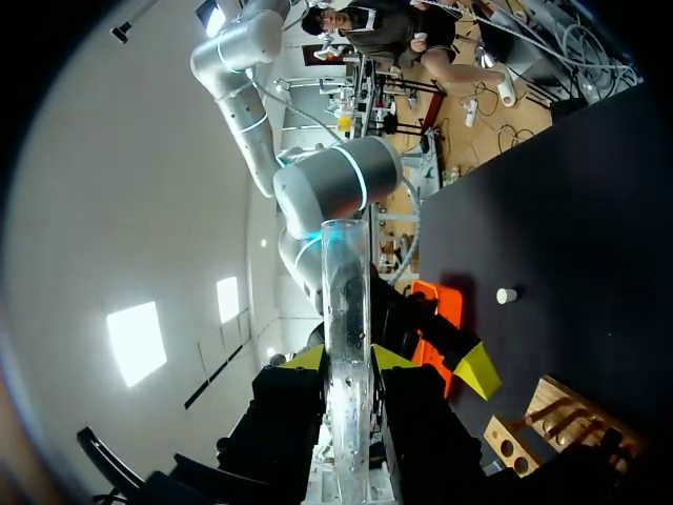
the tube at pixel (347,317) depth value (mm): 94
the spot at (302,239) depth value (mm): 320
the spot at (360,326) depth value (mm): 94
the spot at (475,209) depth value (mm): 361
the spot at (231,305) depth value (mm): 3015
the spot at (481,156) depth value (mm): 1267
